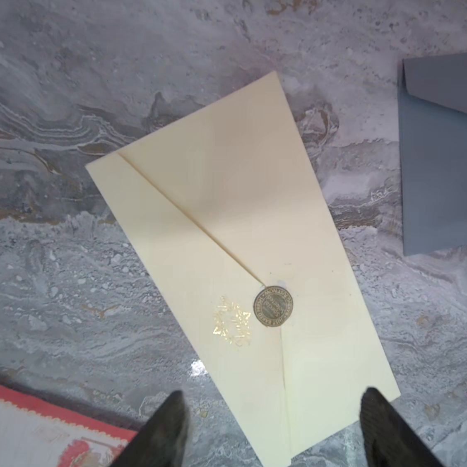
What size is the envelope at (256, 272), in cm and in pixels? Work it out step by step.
True size ~ 22.0 cm
Opposite edges: (180, 119), (336, 431)
Size in the image = sqrt((336 - 180)**2 + (431 - 119)**2) = 349 px
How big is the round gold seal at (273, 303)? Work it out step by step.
True size ~ 2.5 cm
Opposite edges: (259, 321), (286, 290)
Size in the image = sqrt((286 - 259)**2 + (321 - 290)**2) = 41 px
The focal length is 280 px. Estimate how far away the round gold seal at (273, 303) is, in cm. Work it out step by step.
Depth = focal length * true size / size in the image = 280 * 2.5 / 41 = 17.1 cm
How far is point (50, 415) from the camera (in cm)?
16.5
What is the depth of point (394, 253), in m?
0.18
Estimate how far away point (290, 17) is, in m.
0.15
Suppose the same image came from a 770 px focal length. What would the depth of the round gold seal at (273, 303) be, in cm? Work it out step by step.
Depth = focal length * true size / size in the image = 770 * 2.5 / 41 = 47.0 cm
